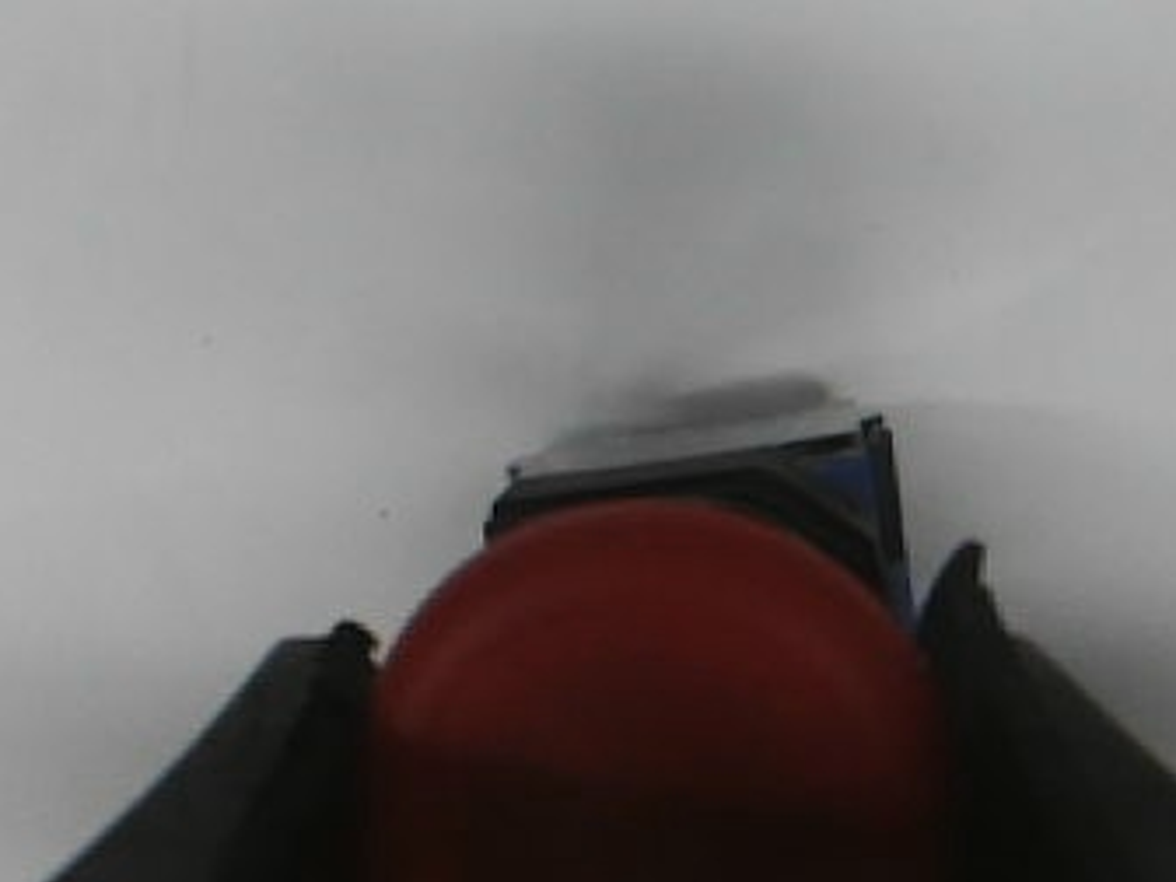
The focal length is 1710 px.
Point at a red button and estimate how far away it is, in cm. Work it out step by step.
Pixel: (656, 754)
Endpoints: (369, 806), (943, 806)
Span in the image = 943 - 369 = 574 px
Actual span ≈ 3.7 cm
Depth = focal length * actual span / span in the image = 1710 * 3.7 / 574 = 11.0 cm
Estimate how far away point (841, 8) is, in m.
0.182
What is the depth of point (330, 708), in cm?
11.7
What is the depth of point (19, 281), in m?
0.189
